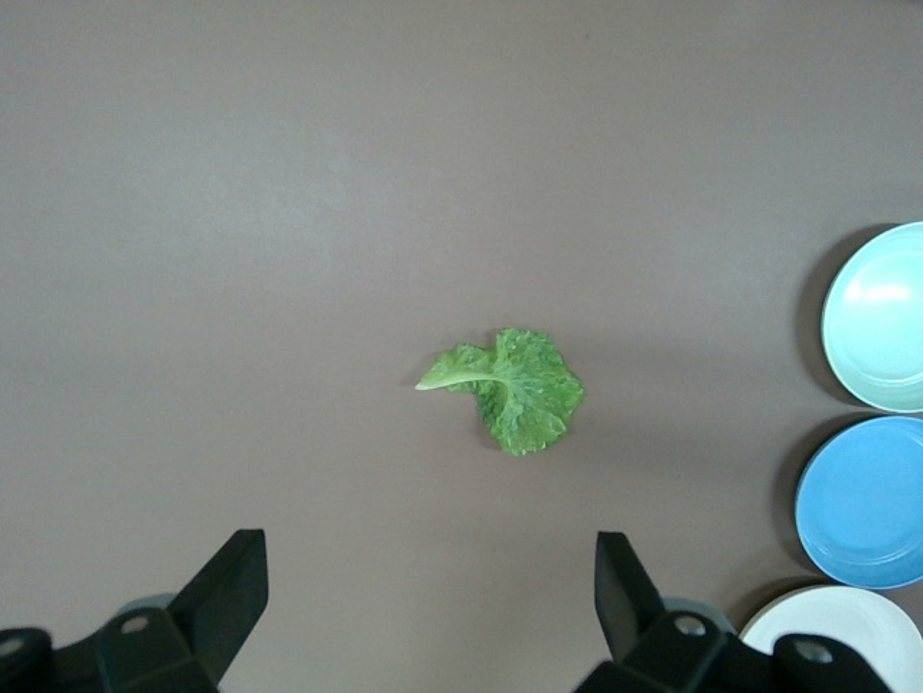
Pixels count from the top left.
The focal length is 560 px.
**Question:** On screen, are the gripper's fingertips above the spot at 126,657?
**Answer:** Yes.

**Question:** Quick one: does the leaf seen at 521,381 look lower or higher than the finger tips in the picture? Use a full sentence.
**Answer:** In the picture, the leaf seen at 521,381 appears higher than the finger tips.

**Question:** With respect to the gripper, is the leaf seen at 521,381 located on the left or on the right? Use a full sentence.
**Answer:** Compared with the jaws, the leaf seen at 521,381 is off to the right.

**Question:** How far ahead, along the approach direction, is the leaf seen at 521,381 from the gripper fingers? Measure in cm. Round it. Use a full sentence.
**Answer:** Depth-wise, along the approach, the leaf seen at 521,381 lies in front of the fingers by 42 centimeters.

